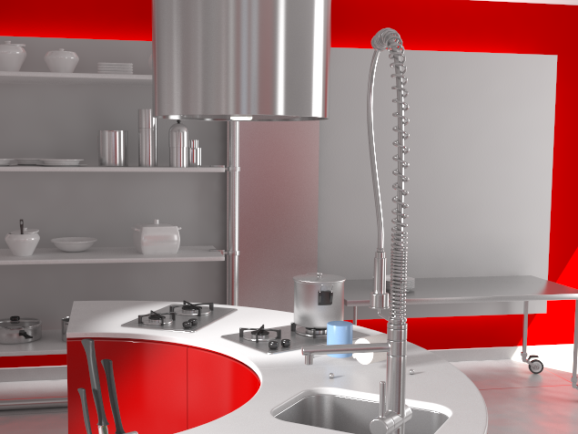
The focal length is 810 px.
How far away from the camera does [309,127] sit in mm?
5204

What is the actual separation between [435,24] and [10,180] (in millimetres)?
3068

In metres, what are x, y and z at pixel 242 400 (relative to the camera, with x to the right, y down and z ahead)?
(-0.15, 0.59, 2.58)

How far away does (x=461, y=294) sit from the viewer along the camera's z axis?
485 cm

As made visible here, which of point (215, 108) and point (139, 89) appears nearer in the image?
point (215, 108)

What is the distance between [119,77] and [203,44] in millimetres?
1911

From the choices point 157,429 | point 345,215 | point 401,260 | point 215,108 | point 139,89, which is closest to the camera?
point 401,260

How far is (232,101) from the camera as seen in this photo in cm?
264

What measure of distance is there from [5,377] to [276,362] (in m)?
3.36

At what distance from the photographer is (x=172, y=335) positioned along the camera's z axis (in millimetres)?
2840

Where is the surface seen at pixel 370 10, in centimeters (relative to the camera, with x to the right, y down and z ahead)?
(56, -142, 561)

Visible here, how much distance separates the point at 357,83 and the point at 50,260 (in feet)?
7.45

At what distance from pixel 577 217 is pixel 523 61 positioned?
1.31m

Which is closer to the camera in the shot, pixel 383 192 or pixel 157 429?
pixel 157 429

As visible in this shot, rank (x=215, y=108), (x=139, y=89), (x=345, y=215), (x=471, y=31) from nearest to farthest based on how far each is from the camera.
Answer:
(x=215, y=108), (x=139, y=89), (x=345, y=215), (x=471, y=31)

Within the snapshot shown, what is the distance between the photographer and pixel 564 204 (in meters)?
6.06

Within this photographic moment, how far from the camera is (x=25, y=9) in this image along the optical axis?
512 cm

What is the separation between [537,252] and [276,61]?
3.62 meters

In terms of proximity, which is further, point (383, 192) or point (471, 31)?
point (471, 31)

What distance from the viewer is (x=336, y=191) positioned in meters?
5.36

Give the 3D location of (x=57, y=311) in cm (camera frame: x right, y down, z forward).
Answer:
(-145, 59, 502)

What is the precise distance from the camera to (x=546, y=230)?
571 centimetres

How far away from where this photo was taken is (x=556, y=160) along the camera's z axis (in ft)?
19.7
